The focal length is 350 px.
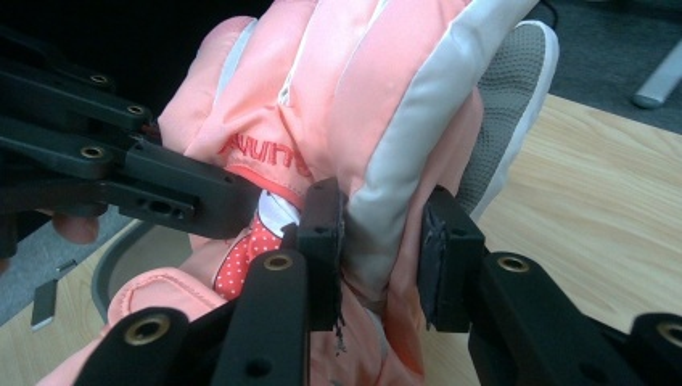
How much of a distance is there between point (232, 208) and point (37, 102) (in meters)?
0.077

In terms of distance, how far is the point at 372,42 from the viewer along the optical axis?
80mm

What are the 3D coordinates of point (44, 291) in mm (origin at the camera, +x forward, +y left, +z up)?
(366, 312, -104)

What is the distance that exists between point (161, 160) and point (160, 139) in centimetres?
2.4

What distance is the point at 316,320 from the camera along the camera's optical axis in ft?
0.238

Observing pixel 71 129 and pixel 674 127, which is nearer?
pixel 71 129

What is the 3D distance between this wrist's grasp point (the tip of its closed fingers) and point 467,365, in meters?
0.192

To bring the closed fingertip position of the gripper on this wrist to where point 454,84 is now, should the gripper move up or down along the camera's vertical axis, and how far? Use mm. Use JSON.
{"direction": "up", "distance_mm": 32}

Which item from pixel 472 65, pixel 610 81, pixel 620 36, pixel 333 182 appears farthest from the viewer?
pixel 620 36

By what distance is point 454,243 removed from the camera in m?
0.068

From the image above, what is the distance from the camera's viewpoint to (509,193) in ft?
1.038

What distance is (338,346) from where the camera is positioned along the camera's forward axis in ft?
0.270

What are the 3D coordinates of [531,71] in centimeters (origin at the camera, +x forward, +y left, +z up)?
(10.7, -5.9, 3.8)

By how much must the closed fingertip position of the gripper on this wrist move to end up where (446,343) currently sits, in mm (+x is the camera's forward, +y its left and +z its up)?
(143, -70, -102)

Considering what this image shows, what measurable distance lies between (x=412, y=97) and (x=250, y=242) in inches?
2.24

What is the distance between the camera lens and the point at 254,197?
0.099 meters

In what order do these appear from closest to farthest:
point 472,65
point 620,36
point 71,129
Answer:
point 472,65 < point 71,129 < point 620,36

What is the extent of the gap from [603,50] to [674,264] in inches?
50.97

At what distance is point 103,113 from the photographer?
115 mm

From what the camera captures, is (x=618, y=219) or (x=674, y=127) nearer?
(x=618, y=219)

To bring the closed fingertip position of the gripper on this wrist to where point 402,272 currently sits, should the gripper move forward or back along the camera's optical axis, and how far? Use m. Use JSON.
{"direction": "back", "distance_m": 0.024}

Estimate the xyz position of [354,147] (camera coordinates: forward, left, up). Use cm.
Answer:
(8.4, -0.4, 1.1)

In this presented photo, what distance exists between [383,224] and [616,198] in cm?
30.6

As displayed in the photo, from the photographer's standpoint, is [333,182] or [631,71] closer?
[333,182]

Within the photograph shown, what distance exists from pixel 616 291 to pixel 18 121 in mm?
344

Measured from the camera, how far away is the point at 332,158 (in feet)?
0.303

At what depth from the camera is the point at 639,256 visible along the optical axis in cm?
26.2
